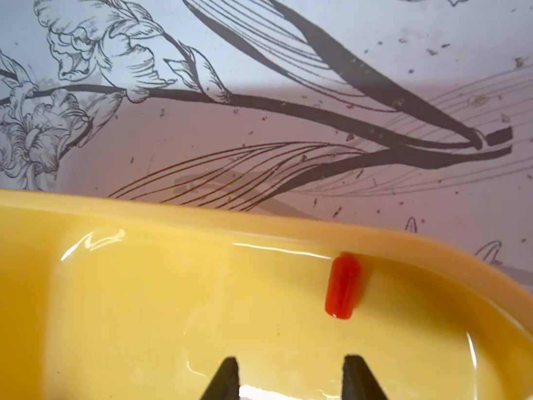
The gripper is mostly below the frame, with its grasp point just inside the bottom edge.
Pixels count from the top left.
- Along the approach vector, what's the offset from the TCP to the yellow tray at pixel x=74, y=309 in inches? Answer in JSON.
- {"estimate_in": 3}
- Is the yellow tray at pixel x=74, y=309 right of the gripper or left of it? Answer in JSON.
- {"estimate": "left"}
